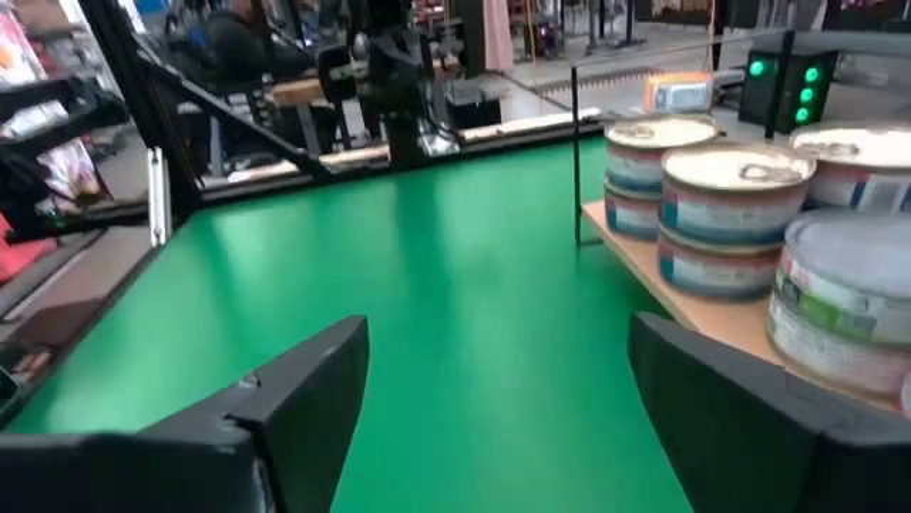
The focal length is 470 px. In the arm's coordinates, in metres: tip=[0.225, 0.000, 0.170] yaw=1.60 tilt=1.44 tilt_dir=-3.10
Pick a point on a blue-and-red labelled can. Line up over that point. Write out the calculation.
Blue-and-red labelled can: at (735, 184)
Where the gripper would land: below the picture
Offset right in the picture ≈ 0.151 m
Offset up in the picture ≈ 0.175 m
Picture right, in the arm's axes = (cos(yaw), sin(yaw)) = (cos(1.60), sin(1.60)) = (-0.029, 1.000)
Picture up, in the arm's axes = (-sin(yaw), cos(yaw)) = (-1.000, -0.029)
Move = offset right · picture right + offset up · picture up = 0.151 · (-0.029, 1.000) + 0.175 · (-1.000, -0.029) = (-0.179, 0.146) m
Goal = tip + move = (0.225, 0.000) + (-0.179, 0.146) = (0.046, 0.146) m
Distance to move = √((-0.179)² + 0.146²) = 0.231 m
Already lined up (within 0.02 m)? 0.231 ≥ 0.02, so no
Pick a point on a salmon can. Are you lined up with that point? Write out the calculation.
Salmon can: at (726, 272)
Where the gripper would land: below the picture
Offset right in the picture ≈ 0.151 m
Offset up in the picture ≈ 0.169 m
Picture right, in the arm's axes = (cos(yaw), sin(yaw)) = (cos(1.60), sin(1.60)) = (-0.029, 1.000)
Picture up, in the arm's axes = (-sin(yaw), cos(yaw)) = (-1.000, -0.029)
Move = offset right · picture right + offset up · picture up = 0.151 · (-0.029, 1.000) + 0.169 · (-1.000, -0.029) = (-0.173, 0.146) m
Goal = tip + move = (0.225, 0.000) + (-0.173, 0.146) = (0.052, 0.146) m
Distance to move = √((-0.173)² + 0.146²) = 0.226 m
Lined up (within 0.02 m)? 0.226 ≥ 0.02, so no
